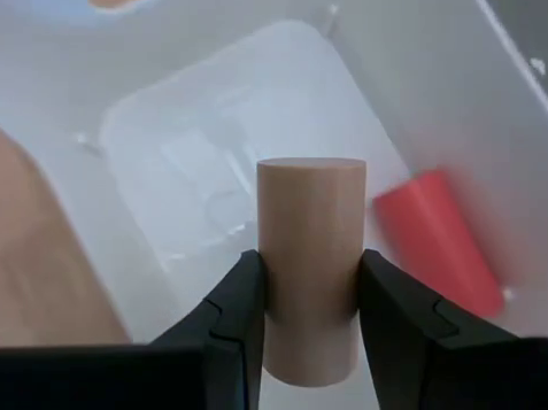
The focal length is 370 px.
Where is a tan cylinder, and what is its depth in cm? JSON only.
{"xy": [308, 267], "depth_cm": 9.2}
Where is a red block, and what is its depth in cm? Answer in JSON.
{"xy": [438, 237], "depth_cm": 14.3}
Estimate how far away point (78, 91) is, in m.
0.146
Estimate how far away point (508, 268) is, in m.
0.144
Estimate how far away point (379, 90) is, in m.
0.168
